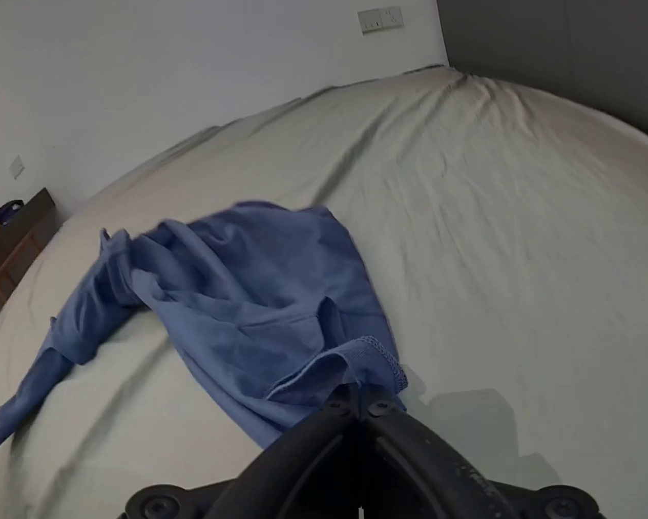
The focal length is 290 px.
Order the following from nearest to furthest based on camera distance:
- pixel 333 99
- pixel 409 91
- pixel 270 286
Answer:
pixel 270 286
pixel 409 91
pixel 333 99

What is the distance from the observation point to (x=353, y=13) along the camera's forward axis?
88.6cm

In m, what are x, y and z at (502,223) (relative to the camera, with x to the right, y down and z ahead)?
(0.163, -0.033, 0.231)

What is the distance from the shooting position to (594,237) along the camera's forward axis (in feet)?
0.587

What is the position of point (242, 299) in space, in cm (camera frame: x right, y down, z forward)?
(-6.7, 3.2, 23.2)

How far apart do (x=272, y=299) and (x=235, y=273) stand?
53mm

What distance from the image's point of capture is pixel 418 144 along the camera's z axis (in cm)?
40.6

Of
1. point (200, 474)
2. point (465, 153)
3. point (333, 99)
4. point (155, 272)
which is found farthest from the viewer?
point (333, 99)

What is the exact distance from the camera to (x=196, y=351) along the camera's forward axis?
18.7 centimetres

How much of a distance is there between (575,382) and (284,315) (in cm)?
19.7

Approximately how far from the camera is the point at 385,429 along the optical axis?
0.073 meters

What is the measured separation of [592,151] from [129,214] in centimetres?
95.9

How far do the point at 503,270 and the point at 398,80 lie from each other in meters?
0.974

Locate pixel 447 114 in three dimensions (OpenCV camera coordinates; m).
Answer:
(0.232, -0.285, 0.485)

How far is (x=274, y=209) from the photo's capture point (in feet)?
0.953

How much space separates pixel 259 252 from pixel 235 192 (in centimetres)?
24.8

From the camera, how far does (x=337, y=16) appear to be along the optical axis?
0.895m

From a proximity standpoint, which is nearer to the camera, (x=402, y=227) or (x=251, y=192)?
(x=402, y=227)

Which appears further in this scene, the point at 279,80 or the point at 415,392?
the point at 279,80

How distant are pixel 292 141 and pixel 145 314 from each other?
0.456 m

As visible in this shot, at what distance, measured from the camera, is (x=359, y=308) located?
203 mm

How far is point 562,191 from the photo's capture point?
234mm

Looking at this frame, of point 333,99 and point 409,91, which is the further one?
point 333,99
